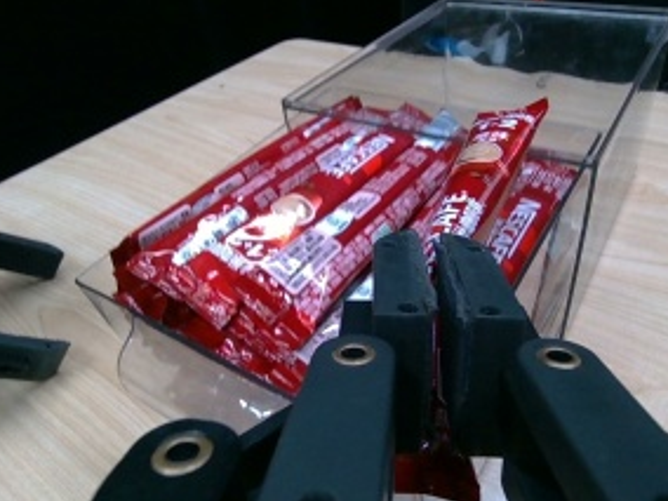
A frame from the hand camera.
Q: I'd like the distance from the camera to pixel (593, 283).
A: 27.9 centimeters.
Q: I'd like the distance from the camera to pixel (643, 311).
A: 25.8 centimeters.
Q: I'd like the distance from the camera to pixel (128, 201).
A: 42.6 centimeters.
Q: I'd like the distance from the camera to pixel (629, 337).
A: 24.8 centimeters.
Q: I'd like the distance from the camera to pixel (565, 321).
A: 24.0 centimeters.
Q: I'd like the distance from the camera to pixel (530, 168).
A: 20.0 centimeters.
